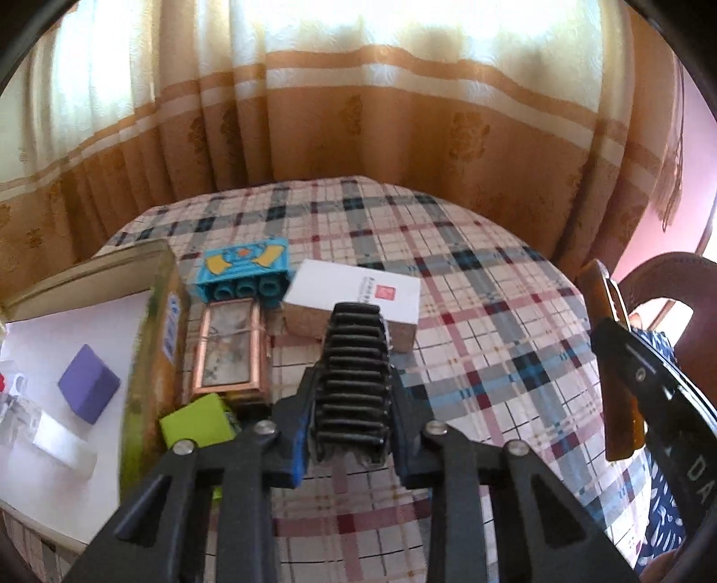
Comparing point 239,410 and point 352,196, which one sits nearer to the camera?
point 239,410

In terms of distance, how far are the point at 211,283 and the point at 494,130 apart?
397 millimetres

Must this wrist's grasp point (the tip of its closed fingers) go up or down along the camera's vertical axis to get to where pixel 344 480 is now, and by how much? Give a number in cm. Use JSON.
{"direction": "down", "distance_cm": 4.5}

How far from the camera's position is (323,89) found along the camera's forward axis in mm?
332

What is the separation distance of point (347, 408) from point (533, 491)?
6.4 centimetres

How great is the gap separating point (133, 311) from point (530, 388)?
281 millimetres

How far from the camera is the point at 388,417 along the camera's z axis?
0.086m

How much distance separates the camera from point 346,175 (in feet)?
1.418

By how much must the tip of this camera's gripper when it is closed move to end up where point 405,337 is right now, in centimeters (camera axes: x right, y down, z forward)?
(3.0, -1.8, 1.8)

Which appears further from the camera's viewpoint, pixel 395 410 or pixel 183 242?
pixel 183 242

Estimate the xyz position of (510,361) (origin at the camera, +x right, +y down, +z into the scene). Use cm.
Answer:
(9.9, 3.4, 14.8)

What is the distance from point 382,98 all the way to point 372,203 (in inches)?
6.97

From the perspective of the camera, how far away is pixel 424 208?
267 millimetres

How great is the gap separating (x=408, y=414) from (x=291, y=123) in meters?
0.439

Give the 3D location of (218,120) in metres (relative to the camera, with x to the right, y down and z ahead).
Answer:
(-0.250, -0.351, 0.382)

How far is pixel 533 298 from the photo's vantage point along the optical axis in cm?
18.0

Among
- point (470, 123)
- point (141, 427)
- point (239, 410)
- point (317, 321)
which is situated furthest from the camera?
point (470, 123)

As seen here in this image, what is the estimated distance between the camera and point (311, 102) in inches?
13.52

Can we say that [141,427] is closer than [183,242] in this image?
Yes

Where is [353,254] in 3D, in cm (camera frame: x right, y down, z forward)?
(0.2, -4.3, 22.2)

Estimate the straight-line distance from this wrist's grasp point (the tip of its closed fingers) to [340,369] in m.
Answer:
0.030

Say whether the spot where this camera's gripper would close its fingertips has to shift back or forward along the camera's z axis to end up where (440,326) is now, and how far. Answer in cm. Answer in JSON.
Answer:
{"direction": "forward", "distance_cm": 4.0}

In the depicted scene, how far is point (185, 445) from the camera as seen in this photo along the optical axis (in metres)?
0.062

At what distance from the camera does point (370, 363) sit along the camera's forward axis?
0.340 ft

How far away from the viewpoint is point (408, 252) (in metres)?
0.222

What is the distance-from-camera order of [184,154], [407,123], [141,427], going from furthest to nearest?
[184,154] → [407,123] → [141,427]

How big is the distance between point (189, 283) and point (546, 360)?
10.79 inches
